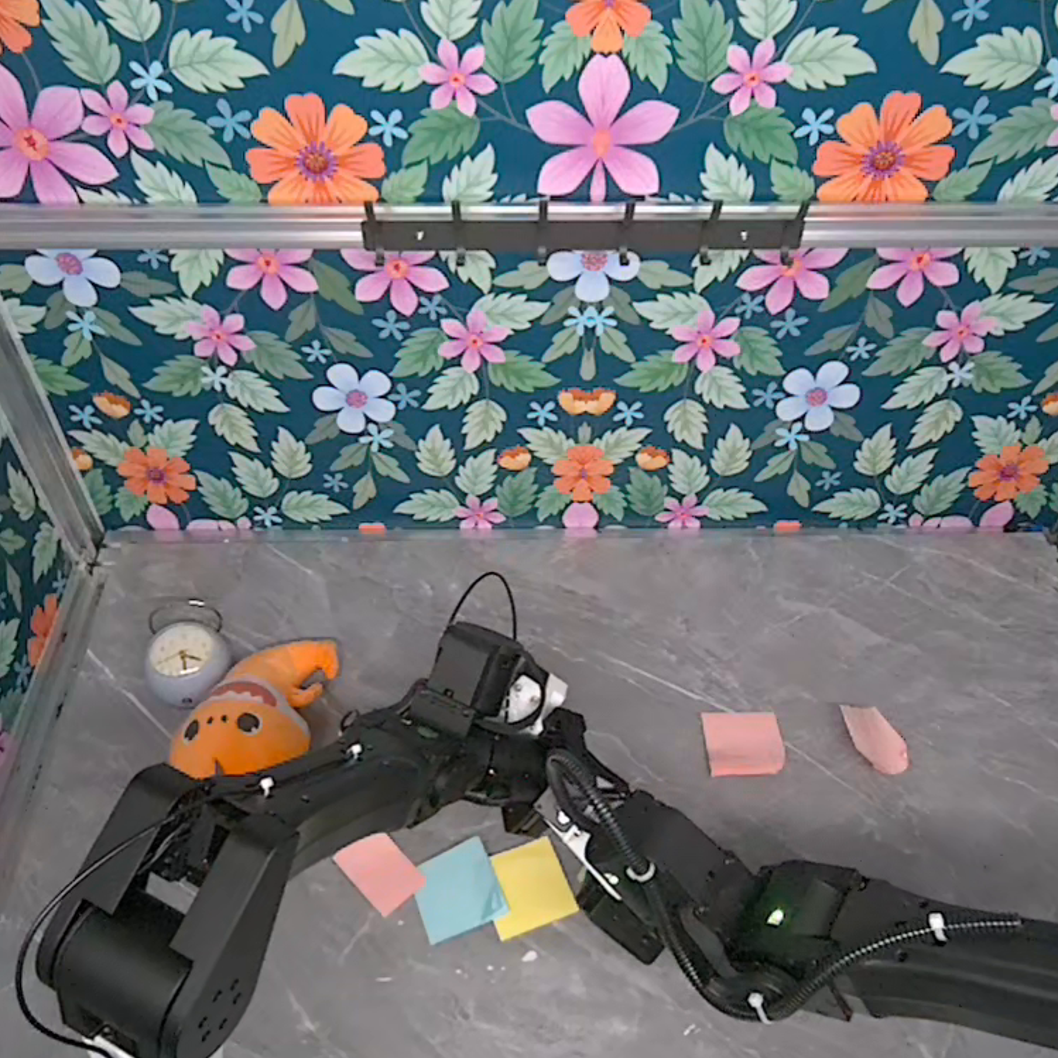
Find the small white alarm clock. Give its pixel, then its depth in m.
(189, 657), 1.065 m
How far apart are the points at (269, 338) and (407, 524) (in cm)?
28.7
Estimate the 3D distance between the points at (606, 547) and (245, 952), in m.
0.79
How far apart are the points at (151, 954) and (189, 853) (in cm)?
6.2
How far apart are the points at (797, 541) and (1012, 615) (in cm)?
25.1
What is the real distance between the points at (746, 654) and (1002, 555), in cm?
34.8
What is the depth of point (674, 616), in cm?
115.2
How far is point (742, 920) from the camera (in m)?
0.64
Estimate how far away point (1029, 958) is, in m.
0.51
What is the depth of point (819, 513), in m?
1.25
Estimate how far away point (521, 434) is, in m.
1.16
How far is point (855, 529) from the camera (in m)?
1.27
